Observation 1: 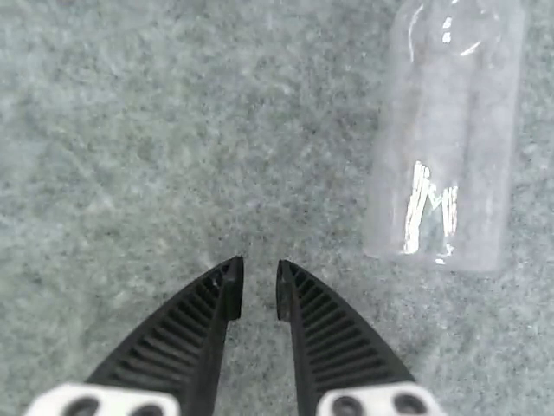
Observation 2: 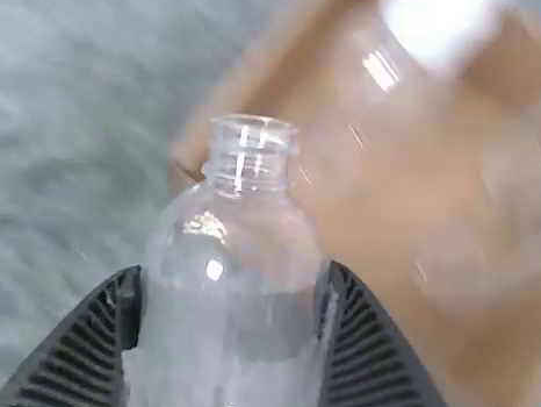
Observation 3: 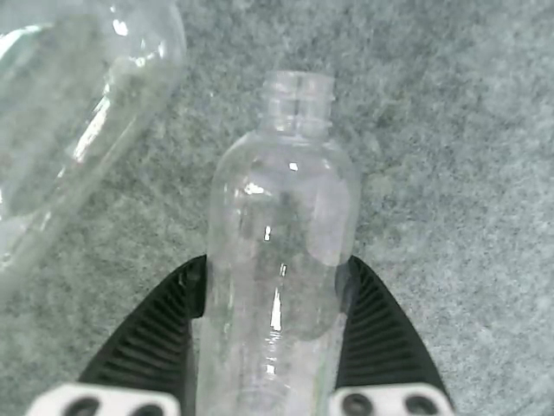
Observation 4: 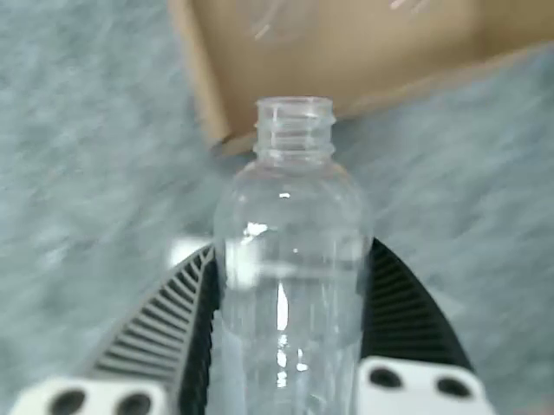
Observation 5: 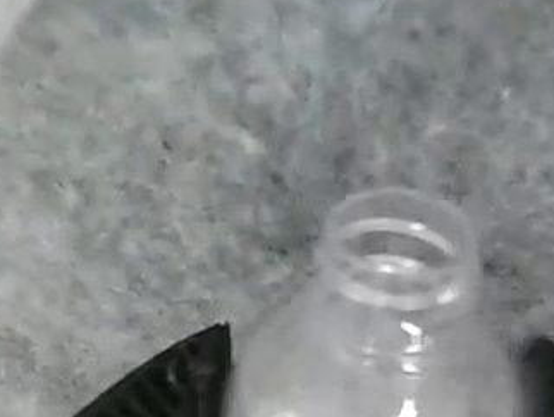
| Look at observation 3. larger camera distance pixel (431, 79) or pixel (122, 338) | Pixel (431, 79). |
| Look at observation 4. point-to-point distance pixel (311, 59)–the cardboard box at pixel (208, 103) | 8.1 cm. |
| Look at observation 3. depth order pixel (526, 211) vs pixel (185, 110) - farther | Pixel (526, 211). |
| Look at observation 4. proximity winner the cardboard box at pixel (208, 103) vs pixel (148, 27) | The cardboard box at pixel (208, 103). |
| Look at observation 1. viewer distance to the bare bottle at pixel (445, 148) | 15.2 cm. |
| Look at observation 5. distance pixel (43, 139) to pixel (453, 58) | 6.0 cm. |
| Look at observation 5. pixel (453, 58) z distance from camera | 9.8 cm. |
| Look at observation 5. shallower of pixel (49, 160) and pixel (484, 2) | Pixel (484, 2). |
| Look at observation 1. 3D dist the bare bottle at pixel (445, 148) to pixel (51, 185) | 13.9 cm. |
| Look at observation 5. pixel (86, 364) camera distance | 13.7 cm. |
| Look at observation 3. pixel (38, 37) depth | 10.4 cm. |
